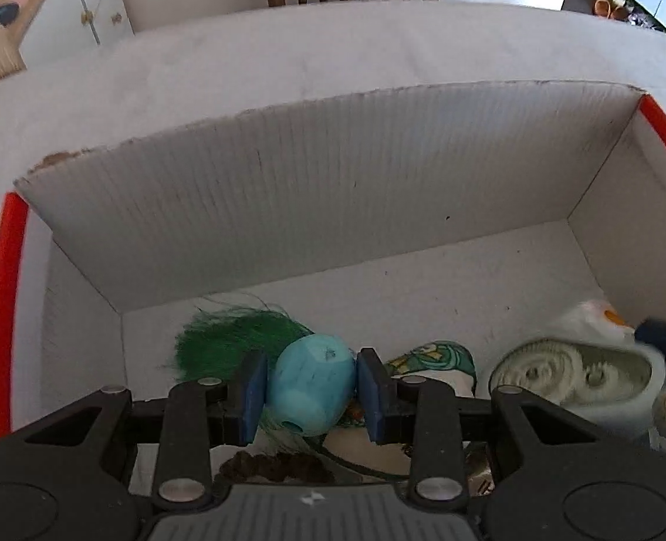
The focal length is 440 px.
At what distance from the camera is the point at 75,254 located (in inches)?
6.61

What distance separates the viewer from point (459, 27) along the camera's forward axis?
361 millimetres

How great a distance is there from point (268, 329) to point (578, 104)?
7.11 inches

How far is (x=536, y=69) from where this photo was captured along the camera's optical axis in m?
0.337

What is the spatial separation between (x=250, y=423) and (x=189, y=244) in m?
0.106

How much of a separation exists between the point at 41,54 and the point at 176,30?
0.217 m

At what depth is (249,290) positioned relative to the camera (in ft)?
0.748

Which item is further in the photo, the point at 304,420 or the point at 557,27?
the point at 557,27

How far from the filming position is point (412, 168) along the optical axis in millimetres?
181

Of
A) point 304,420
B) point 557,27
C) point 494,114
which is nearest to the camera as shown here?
point 304,420

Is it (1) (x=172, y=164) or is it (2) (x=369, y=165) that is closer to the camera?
(1) (x=172, y=164)

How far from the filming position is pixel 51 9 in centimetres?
42.6

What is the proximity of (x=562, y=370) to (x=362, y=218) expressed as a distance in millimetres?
112

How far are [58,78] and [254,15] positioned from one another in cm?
19.9

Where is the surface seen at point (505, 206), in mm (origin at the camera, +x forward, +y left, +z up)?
(224, -94, 34)

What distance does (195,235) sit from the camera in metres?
0.182

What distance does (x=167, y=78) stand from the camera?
1.042ft

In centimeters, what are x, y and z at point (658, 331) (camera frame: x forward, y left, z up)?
(12.7, -11.9, -2.4)

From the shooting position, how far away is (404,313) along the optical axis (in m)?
0.225

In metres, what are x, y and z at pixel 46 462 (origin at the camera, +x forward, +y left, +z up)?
(0.058, 0.049, -0.034)

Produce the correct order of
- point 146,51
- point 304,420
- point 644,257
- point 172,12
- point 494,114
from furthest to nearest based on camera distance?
1. point 172,12
2. point 146,51
3. point 644,257
4. point 494,114
5. point 304,420

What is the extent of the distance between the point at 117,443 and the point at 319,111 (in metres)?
0.121
